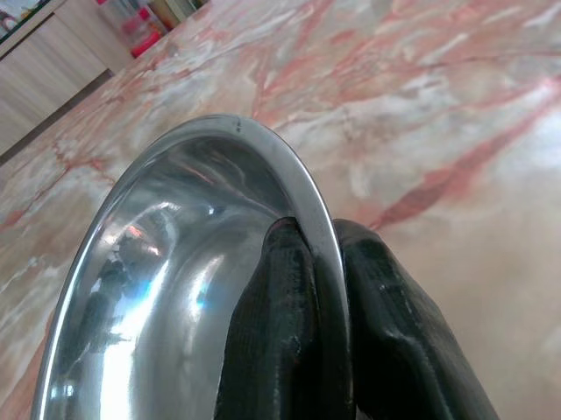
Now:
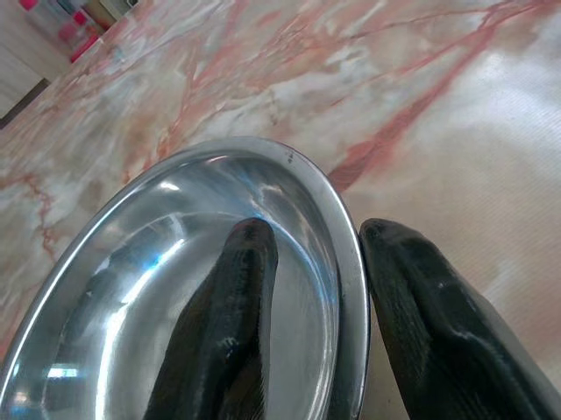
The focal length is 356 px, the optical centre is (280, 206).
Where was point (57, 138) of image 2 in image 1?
[123, 128]
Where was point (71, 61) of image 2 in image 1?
[133, 55]
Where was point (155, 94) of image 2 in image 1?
[224, 98]
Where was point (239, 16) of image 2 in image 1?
[312, 31]
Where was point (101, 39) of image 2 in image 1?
[166, 37]
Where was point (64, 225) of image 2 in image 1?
hidden
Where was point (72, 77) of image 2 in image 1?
[137, 71]
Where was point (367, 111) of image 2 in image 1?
[446, 140]
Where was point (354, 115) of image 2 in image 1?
[432, 143]
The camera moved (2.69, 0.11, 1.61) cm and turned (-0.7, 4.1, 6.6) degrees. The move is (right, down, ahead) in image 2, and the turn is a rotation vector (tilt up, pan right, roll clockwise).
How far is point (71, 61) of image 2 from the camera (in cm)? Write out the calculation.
In image 1: (133, 55)
Lens distortion: small
Without the rotation = (133, 55) rotated by (0.7, -4.1, -6.6) degrees = (84, 65)
Parallax in x = 84 - 71 = 13 px
Pixels from centre = 84 - 280 = -196 px
Depth = (focal length * move right - pixels from centre * move ahead) / parallax = (356 * 2.69 - (-196) * 1.61) / 13 = (957.64 - (-315.56)) / 13 = 1273.2 / 13 = 97.9 cm
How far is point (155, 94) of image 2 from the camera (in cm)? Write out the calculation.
In image 1: (224, 98)
Lens distortion: small
Without the rotation = (224, 98) rotated by (0.7, -4.1, -6.6) degrees = (185, 100)
Parallax in x = 185 - 155 = 30 px
Pixels from centre = 185 - 280 = -95 px
Depth = (focal length * move right - pixels from centre * move ahead) / parallax = (356 * 2.69 - (-95) * 1.61) / 30 = (957.64 - (-152.95)) / 30 = 1110.59 / 30 = 37.0 cm
